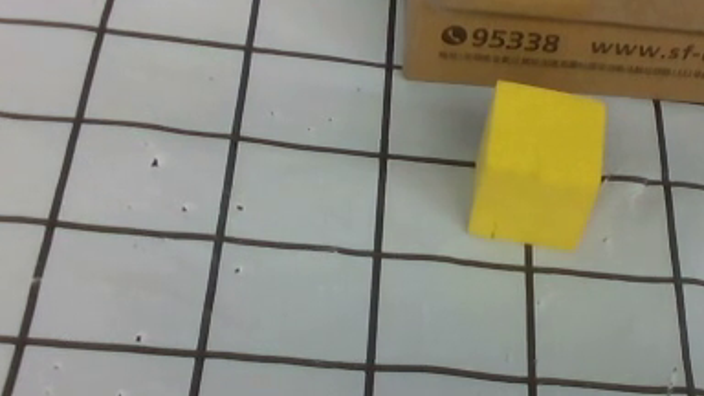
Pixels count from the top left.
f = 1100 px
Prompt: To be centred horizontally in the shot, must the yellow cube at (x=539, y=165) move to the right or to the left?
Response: left

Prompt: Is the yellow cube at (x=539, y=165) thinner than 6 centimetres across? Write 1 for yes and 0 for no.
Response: 1

